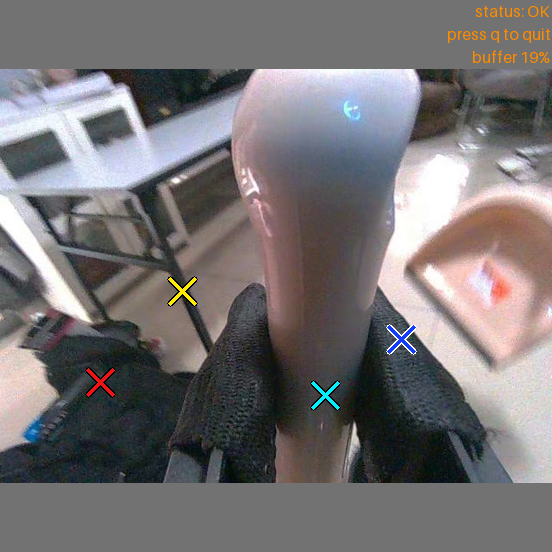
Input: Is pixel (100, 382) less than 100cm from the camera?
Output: yep
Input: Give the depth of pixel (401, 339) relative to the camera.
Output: approx. 6.7cm
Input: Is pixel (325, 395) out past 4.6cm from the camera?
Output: yep
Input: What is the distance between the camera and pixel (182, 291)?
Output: approx. 84.5cm
